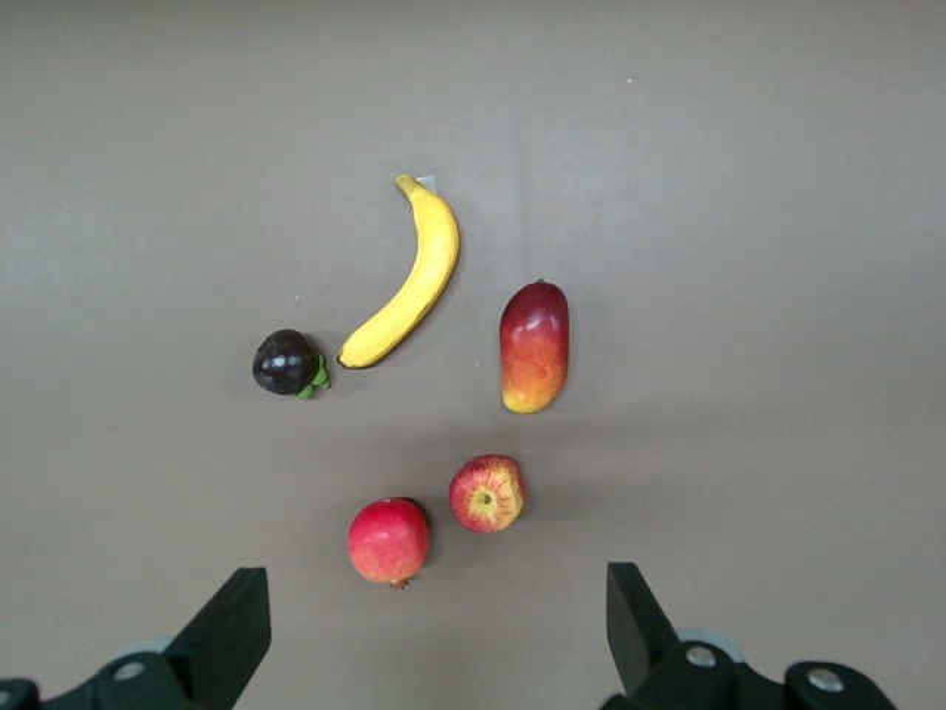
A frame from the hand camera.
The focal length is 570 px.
To point right at the banana, I need to shift 72mm to the left and 62mm up.
The side offset from the fingertips to the apple at [488, 488] works out to 19mm to the right.
The remaining forward travel before the fingers are even with the banana is 376mm.
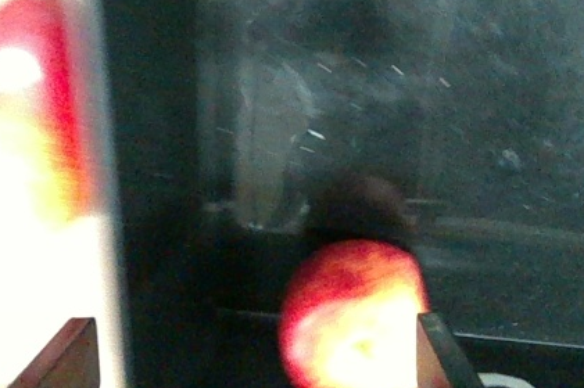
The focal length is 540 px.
The side offset from the fingertips to the apple at [355, 297] works out to 37mm to the right.
The remaining forward travel before the fingers are even with the apple at [355, 297] is 68mm.
